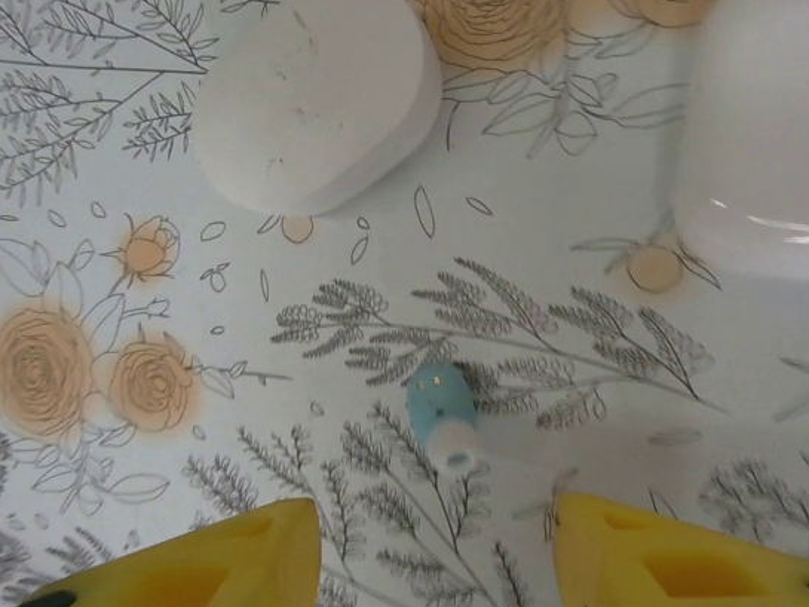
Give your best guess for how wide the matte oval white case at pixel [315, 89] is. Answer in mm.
The matte oval white case at pixel [315, 89] measures 58 mm across.
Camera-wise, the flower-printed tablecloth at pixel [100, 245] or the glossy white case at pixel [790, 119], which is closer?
Looking at the flower-printed tablecloth at pixel [100, 245] and the glossy white case at pixel [790, 119], what sits nearer the lens is the glossy white case.
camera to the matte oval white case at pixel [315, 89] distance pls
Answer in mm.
From the lens, the matte oval white case at pixel [315, 89] is about 123 mm away.
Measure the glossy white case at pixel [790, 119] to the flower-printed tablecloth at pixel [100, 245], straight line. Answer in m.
The vector from the glossy white case at pixel [790, 119] to the flower-printed tablecloth at pixel [100, 245] has a length of 0.177 m.
